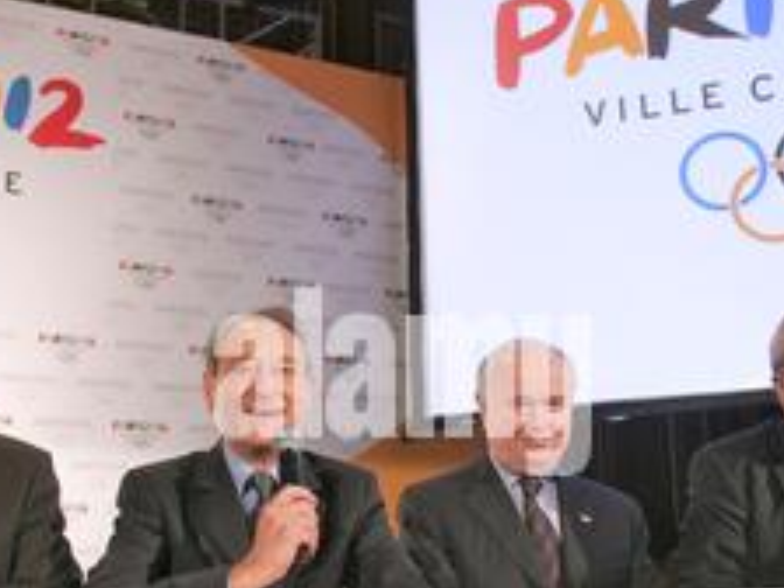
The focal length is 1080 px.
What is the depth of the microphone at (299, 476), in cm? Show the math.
Opposite edges: (289, 447), (308, 564)
True span parallel to the image plane: about 19.5 cm
Span in the image = sqrt((308 - 289)^2 + (564 - 447)^2) = 119 px
Depth = focal length * true span / span in the image = 1080 * 19.5 / 119 = 177.0 cm
